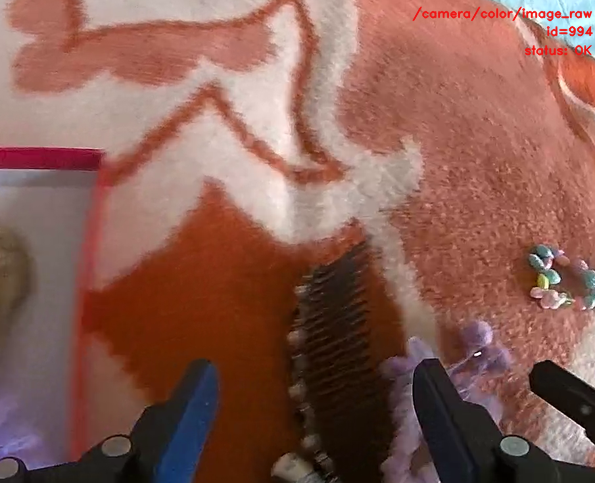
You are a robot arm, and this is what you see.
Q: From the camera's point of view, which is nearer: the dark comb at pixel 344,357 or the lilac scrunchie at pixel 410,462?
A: lilac scrunchie
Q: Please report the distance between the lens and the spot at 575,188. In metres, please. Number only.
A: 0.285
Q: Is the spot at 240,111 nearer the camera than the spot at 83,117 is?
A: no
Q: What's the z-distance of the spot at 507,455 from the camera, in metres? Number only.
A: 0.066
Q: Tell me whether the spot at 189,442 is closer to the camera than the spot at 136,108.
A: yes
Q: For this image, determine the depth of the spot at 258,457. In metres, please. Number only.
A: 0.162
